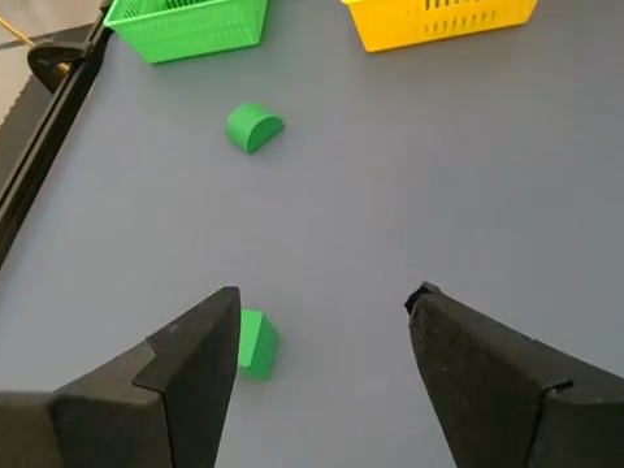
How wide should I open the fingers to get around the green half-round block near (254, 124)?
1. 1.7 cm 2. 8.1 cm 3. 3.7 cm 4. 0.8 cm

3

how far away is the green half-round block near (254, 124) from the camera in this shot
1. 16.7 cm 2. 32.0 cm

2

